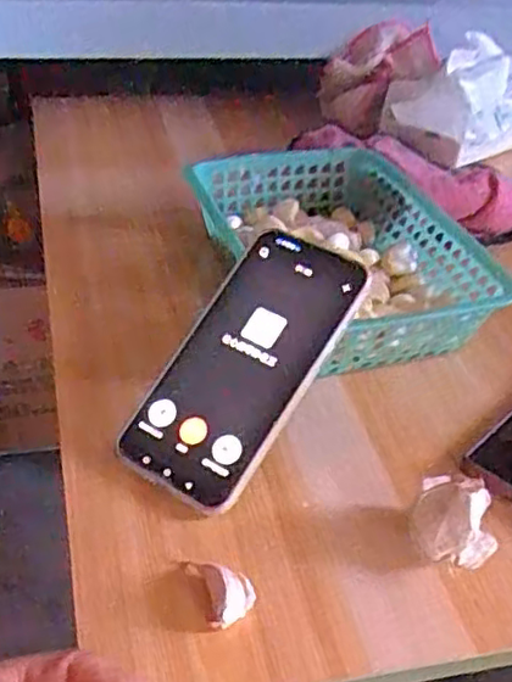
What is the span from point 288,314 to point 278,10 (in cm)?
53.7

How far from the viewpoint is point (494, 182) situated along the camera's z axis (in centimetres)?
61.2

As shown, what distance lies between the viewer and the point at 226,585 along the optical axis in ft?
1.103

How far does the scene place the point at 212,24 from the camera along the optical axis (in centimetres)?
81.3

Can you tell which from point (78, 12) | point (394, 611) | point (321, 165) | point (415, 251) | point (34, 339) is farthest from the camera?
point (34, 339)

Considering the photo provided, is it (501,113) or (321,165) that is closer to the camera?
(321,165)

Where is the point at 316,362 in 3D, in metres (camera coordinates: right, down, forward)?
(0.032, 0.013, 0.407)

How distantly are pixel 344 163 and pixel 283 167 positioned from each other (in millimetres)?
53

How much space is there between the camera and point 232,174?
23.87 inches

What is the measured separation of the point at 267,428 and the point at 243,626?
10.5cm

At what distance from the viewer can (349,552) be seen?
379 millimetres

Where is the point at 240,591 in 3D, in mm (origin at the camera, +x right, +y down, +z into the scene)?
(-7, 118, 340)

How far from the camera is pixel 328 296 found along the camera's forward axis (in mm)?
423

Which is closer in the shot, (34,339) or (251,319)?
(251,319)

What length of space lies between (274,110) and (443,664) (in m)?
0.607

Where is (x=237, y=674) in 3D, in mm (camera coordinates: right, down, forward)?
(-8, 147, 317)

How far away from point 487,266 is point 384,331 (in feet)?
0.338

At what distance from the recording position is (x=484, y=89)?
0.731m

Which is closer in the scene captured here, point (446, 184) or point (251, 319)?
point (251, 319)

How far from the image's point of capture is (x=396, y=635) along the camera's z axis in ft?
1.121

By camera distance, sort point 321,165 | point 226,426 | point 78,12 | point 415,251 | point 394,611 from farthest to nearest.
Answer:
1. point 78,12
2. point 321,165
3. point 415,251
4. point 226,426
5. point 394,611

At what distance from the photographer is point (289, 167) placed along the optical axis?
24.51 inches

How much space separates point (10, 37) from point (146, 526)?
1.782 feet
